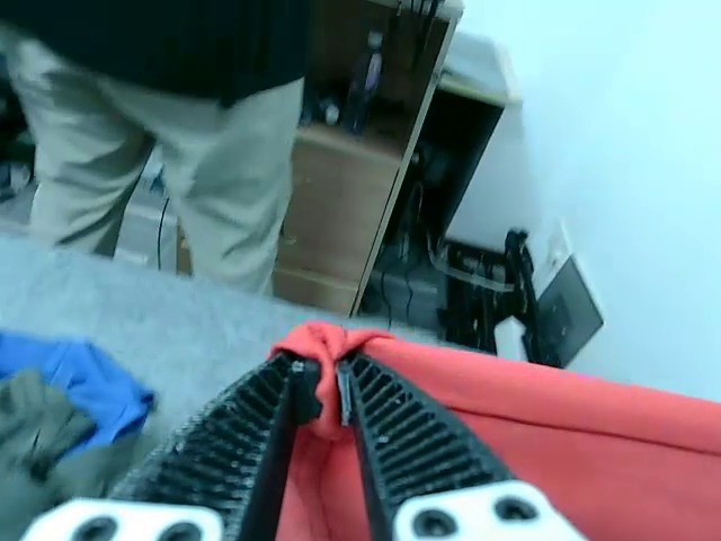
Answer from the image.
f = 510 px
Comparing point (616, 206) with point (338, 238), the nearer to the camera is point (616, 206).
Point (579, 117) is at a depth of 125.1 centimetres.
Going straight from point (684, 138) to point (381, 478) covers 103.7 centimetres.
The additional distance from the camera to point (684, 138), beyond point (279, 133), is 20.1 centimetres.
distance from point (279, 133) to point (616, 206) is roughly 74.5 centimetres
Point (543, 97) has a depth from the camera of 143.0 centimetres.
